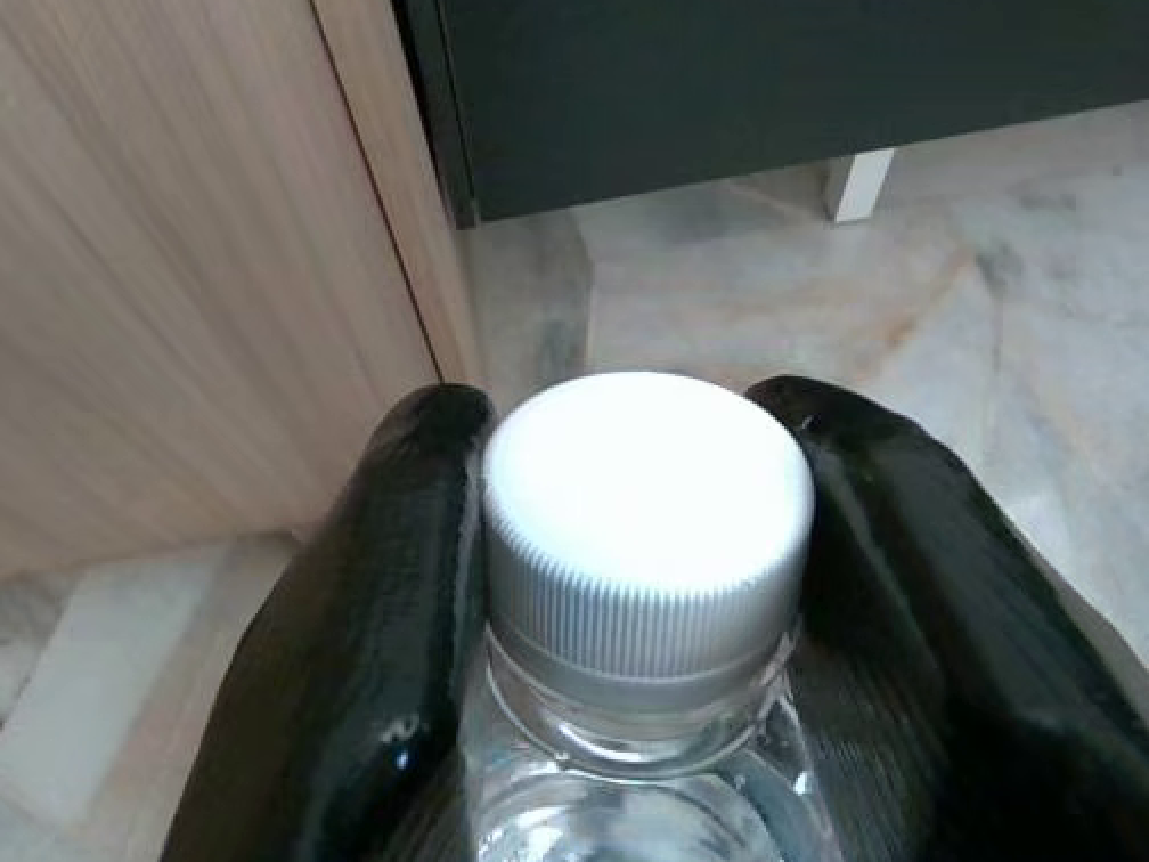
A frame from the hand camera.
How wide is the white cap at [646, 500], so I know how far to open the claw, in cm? The real-world width of the white cap at [646, 500] is close to 2.4 centimeters.
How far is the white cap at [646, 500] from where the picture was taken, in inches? In this image, the depth of the white cap at [646, 500] is roughly 2.9 inches.
